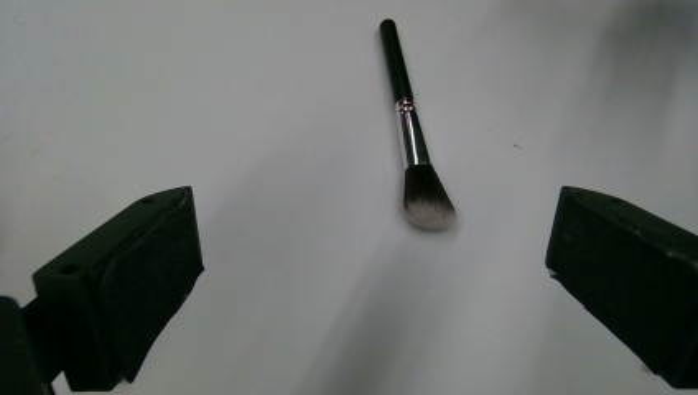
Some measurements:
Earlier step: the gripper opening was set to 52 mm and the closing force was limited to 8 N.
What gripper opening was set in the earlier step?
52 mm
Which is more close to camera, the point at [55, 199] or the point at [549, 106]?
The point at [55, 199].
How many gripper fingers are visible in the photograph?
There are two gripper fingers visible.
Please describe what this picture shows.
The picture shows a brush with a black handle, a silver metal collar and dark bristles with pale tips lying on a plain white surface between two black gripper fingers.
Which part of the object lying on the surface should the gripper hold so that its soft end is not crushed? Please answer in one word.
Handle
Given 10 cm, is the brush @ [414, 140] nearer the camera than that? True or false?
False.
